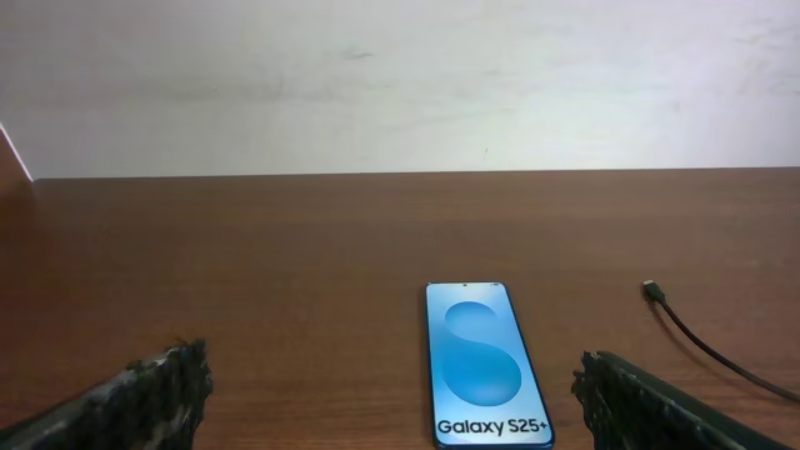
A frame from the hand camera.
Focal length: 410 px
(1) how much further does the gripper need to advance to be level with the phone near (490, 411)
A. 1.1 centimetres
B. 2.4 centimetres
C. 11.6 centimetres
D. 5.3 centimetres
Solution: C. 11.6 centimetres
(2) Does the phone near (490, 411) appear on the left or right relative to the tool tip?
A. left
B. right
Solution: B. right
